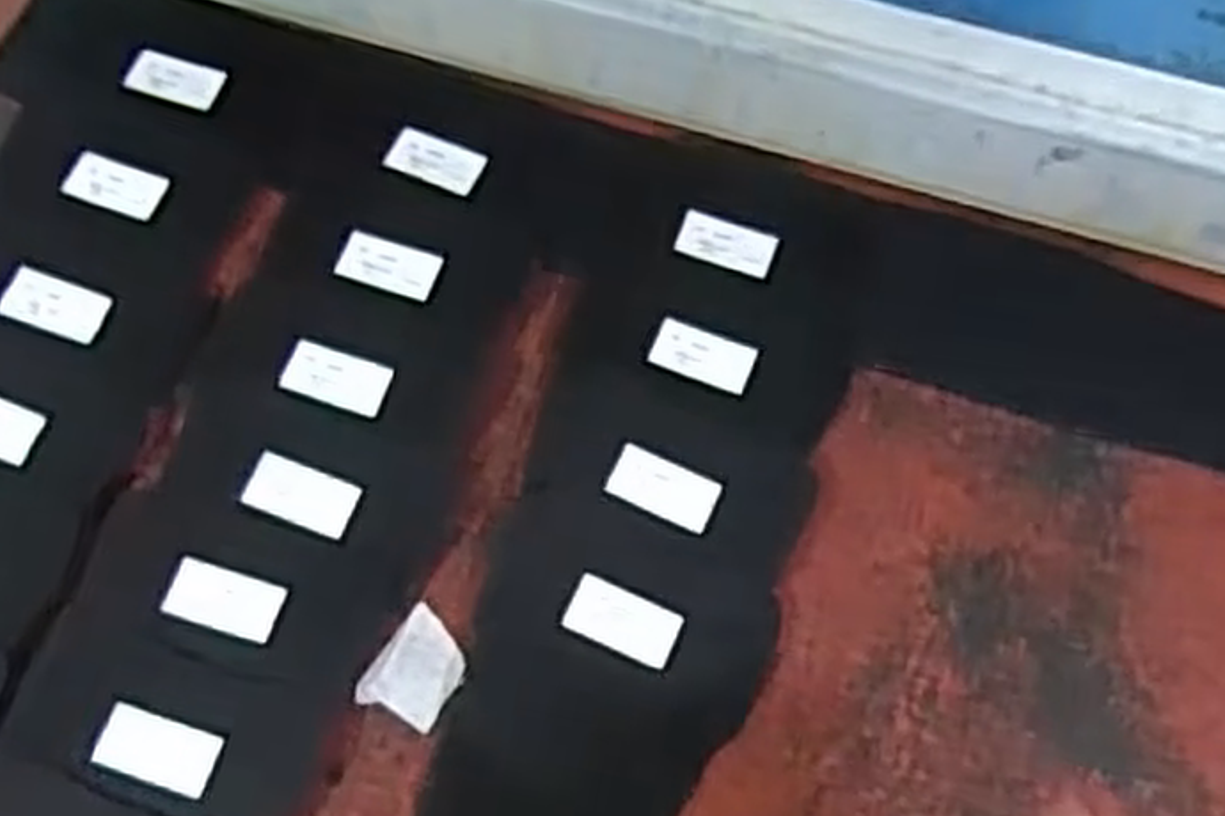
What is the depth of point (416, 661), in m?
0.49
